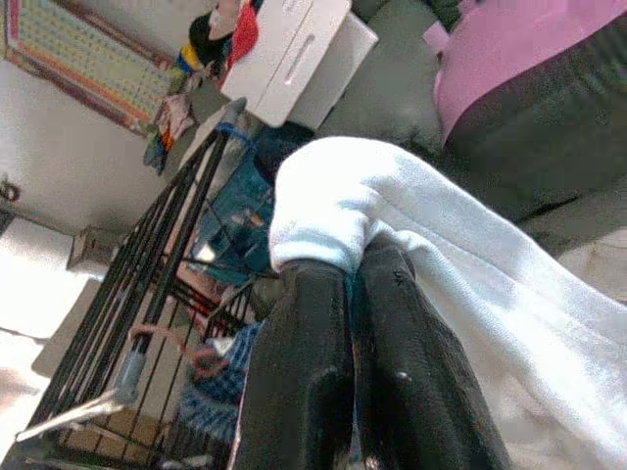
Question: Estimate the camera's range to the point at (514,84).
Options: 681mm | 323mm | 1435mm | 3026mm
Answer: 681mm

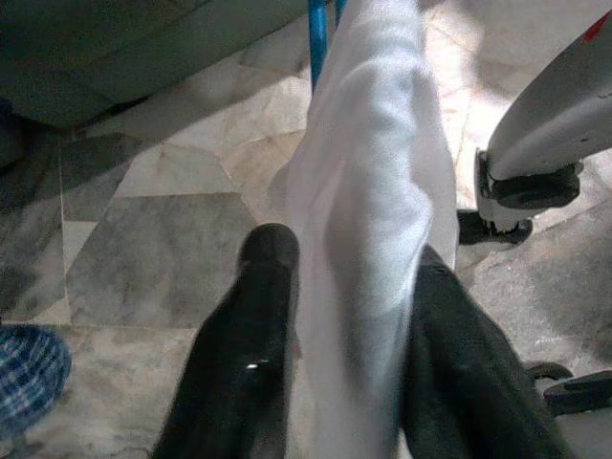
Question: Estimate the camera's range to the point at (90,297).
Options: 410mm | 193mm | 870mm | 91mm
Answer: 870mm

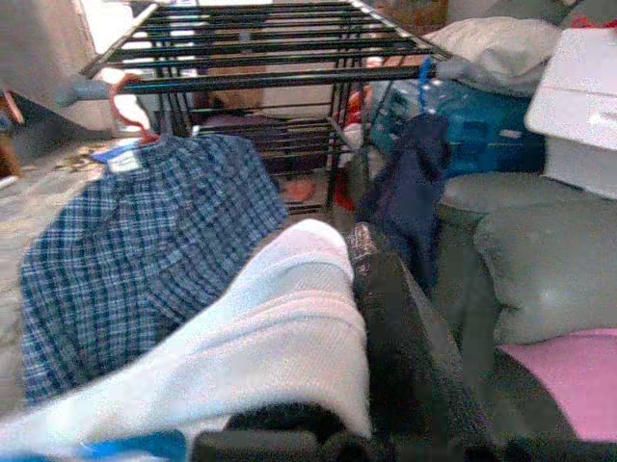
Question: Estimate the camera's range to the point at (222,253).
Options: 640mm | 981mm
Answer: 640mm

